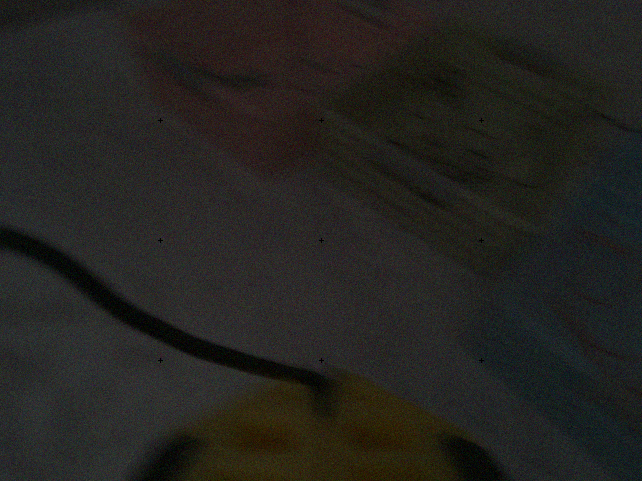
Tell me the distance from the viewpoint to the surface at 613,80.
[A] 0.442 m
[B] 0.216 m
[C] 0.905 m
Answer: A
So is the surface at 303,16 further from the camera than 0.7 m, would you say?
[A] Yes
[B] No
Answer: B
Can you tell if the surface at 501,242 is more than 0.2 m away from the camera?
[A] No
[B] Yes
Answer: B
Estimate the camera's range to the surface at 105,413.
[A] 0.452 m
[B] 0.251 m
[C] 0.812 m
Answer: B
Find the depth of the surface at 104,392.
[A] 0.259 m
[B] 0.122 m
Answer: A
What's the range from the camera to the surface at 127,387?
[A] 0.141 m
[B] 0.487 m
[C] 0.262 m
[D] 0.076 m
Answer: C
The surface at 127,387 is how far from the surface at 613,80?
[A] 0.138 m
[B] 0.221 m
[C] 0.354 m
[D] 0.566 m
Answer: D
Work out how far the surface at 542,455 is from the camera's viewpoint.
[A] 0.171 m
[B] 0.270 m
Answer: B
